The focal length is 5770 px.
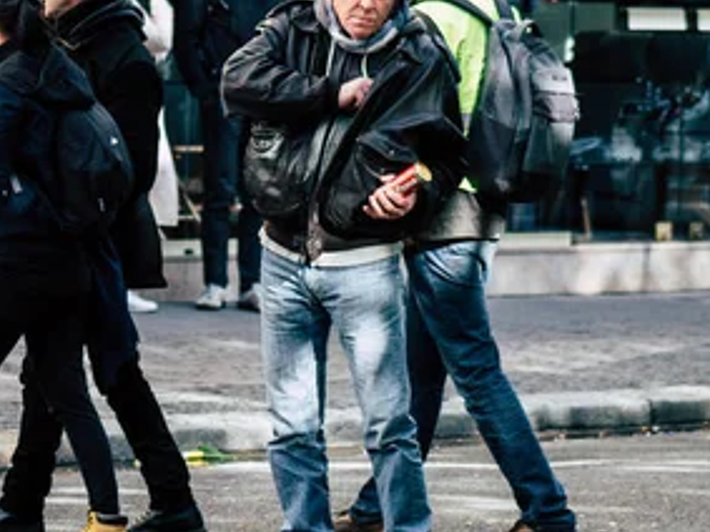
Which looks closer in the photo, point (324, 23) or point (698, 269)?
point (324, 23)

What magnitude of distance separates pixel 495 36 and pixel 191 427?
523cm

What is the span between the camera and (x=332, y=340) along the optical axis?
27.5m

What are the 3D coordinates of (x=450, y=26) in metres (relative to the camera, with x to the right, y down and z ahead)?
(0.28, -0.70, 16.76)

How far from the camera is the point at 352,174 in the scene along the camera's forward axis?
15138mm

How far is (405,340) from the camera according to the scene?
16.0 meters

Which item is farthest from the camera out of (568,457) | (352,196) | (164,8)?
(164,8)

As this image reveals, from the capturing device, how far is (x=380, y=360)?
50.5 feet

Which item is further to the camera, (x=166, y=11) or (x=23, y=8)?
(x=166, y=11)

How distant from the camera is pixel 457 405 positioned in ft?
77.8

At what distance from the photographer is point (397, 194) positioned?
15.1m

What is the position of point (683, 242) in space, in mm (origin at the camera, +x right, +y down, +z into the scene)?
(1883, -137, 33056)

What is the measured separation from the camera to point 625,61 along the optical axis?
1286 inches

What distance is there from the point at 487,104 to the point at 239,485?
3.65 meters

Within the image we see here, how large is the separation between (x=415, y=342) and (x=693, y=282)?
51.2 feet

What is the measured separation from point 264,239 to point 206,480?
187 inches

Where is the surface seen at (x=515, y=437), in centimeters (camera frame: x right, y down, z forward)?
(48, 51, 1718)

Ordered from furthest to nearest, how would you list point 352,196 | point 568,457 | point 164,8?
point 164,8
point 568,457
point 352,196

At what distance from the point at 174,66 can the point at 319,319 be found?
1419 centimetres

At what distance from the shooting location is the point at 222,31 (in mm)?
28128

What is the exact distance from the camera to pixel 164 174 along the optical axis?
1020 inches

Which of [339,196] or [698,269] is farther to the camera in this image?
[698,269]

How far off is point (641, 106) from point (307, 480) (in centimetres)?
1750
